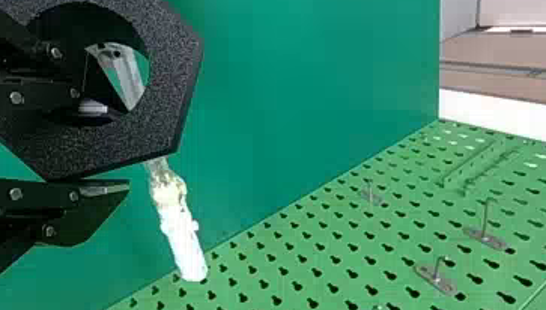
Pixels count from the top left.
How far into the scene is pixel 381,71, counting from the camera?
about 911 millimeters
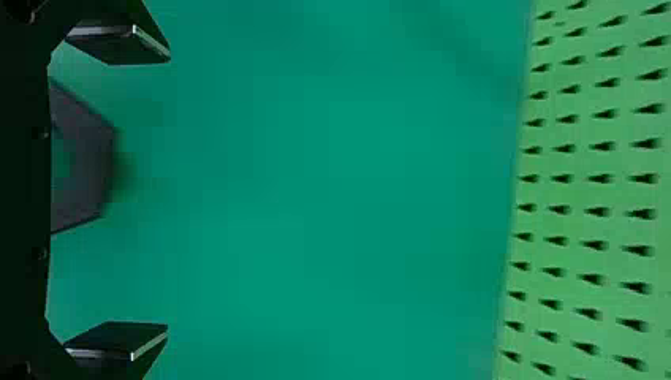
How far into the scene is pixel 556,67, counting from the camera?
about 584 millimeters
